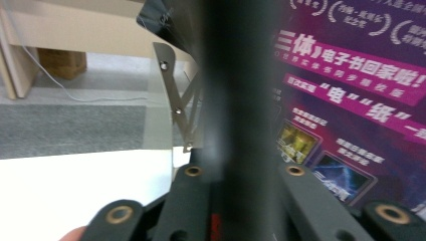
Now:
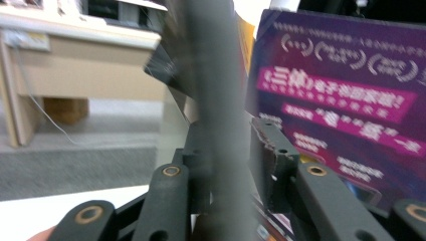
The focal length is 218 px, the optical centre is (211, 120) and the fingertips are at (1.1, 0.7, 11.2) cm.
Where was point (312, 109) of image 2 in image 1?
[316, 83]
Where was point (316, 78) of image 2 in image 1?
[326, 46]
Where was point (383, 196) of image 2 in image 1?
[378, 183]
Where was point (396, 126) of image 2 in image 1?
[409, 108]
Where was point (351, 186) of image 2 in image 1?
[346, 169]
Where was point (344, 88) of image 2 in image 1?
[356, 60]
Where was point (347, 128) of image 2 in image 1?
[352, 106]
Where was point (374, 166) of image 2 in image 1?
[375, 150]
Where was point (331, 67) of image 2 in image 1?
[345, 33]
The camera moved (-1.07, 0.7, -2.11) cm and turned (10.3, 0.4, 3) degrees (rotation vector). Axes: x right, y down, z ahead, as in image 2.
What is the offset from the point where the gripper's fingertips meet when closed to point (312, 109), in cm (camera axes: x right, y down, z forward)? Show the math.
Match in image 1: (316, 83)
Lens distortion: small
Corrected for the turn = (316, 83) rotated by (-10.3, -0.4, -3) degrees = (311, 117)
Shift in y = 117 - 109 = 8 px, too small to triangulate
Depth ~ 20.8 cm
Right of the camera = (x - centre x) * depth / focal length = (312 - 211) * 20.8 / 218 = 9.6 cm
Down from the camera = (y - centre y) * depth / focal length = (109 - 120) * 20.8 / 218 = -1.0 cm
From the fingertips = (right, down, depth) - fingertips = (9.6, -1.0, 20.8) - (1.1, 0.7, 11.2) = (8.5, -1.7, 9.6) cm
If I closed now, would that point be between the fingertips? no
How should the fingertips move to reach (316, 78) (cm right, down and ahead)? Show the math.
Match in image 1: (326, 46)
Lens distortion: small
Corrected for the turn = (326, 46) rotated by (-10.3, -0.4, -3) degrees = (316, 82)
Shift in y = 82 - 78 = 4 px, too small to triangulate
Depth ~ 20.2 cm
Right of the camera = (x - centre x) * depth / focal length = (316 - 211) * 20.2 / 218 = 9.7 cm
Down from the camera = (y - centre y) * depth / focal length = (78 - 120) * 20.2 / 218 = -3.9 cm
From the fingertips = (right, down, depth) - fingertips = (9.7, -3.9, 20.2) - (1.1, 0.7, 11.2) = (8.6, -4.6, 9.0) cm
If I closed now, would that point be between the fingertips? no
